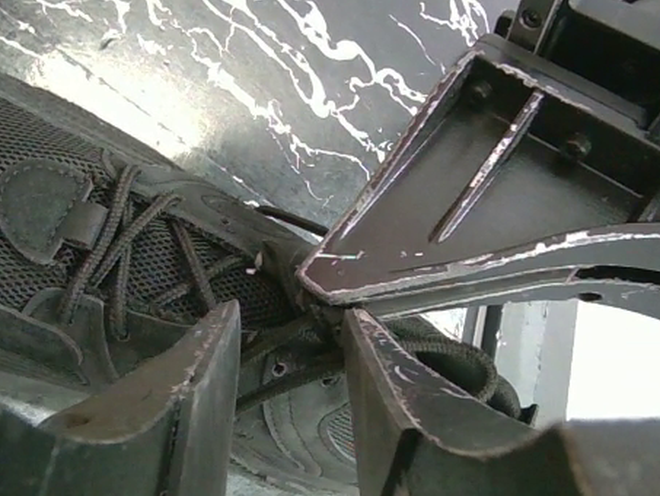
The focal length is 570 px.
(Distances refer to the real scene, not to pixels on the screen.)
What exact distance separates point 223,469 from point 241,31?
238mm

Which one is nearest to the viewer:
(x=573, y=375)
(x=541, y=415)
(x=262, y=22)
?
(x=262, y=22)

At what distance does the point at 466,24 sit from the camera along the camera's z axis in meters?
0.463

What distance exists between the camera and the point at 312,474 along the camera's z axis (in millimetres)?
216

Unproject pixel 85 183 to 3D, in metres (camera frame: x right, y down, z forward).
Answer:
(-0.069, -0.018, 0.156)

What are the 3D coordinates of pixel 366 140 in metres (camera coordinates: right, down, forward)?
(0.022, -0.067, 0.359)

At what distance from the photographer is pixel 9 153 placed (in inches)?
5.75

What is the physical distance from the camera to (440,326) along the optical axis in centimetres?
39.2

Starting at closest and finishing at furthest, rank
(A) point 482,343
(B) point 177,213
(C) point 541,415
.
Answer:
1. (B) point 177,213
2. (A) point 482,343
3. (C) point 541,415

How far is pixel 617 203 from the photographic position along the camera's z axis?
0.153 m

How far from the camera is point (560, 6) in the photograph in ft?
0.487

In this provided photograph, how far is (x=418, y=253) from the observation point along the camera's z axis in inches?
5.86

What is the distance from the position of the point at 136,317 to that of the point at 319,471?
10.3 centimetres

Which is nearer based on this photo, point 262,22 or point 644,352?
point 262,22

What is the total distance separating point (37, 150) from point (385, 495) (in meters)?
0.127

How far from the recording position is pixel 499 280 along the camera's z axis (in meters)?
0.155

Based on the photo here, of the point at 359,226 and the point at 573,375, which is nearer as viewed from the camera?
the point at 359,226

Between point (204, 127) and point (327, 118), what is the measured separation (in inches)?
3.42

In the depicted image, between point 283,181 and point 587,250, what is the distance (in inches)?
7.50

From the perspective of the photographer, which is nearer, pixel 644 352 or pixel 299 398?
pixel 299 398

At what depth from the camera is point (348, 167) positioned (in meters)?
0.345

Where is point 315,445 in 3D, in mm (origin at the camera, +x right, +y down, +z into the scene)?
(-5, 66, 189)

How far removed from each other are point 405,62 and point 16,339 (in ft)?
1.058
